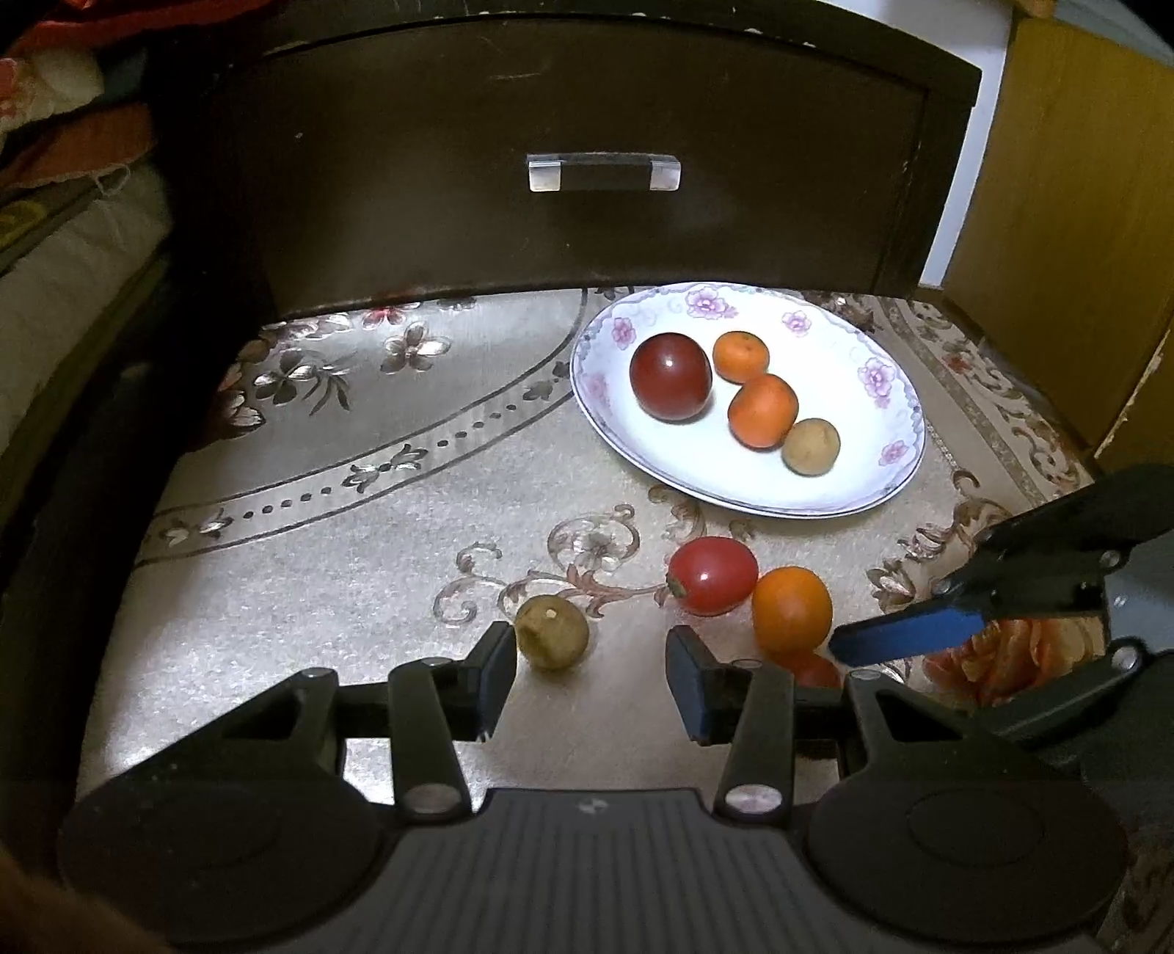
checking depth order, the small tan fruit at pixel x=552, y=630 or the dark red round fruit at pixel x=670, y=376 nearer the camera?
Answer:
the small tan fruit
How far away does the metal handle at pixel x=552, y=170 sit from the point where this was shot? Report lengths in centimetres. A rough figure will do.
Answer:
27 centimetres
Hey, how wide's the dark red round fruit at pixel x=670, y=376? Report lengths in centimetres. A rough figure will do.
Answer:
4 centimetres
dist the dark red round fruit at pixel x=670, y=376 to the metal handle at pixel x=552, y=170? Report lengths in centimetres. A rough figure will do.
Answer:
14 centimetres
